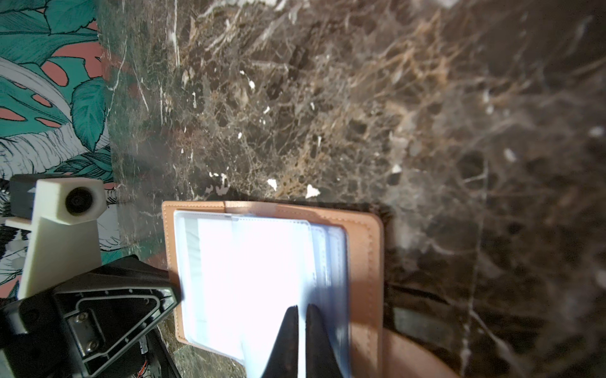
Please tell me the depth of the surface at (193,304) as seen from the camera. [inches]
6.1 in.
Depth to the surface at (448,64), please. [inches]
The surface at (448,64) sits about 2.4 in away.
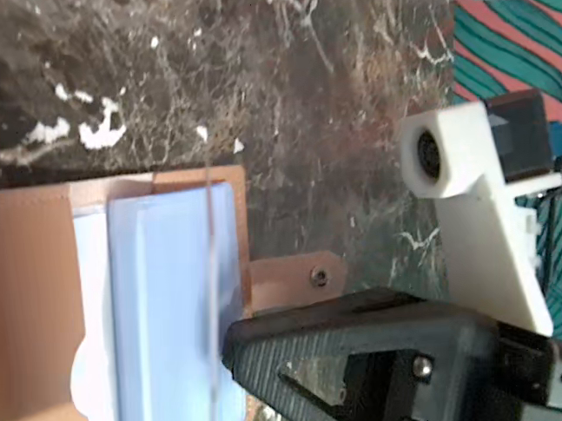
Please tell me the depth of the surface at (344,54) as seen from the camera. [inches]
14.9 in.
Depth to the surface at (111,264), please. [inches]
The surface at (111,264) sits about 6.9 in away.
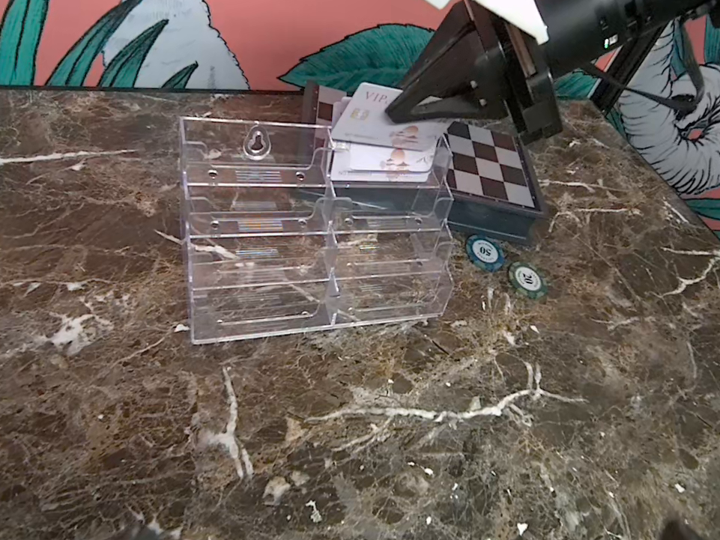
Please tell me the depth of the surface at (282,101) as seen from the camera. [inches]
21.5 in.
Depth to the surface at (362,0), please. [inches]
The surface at (362,0) sits about 21.8 in away.
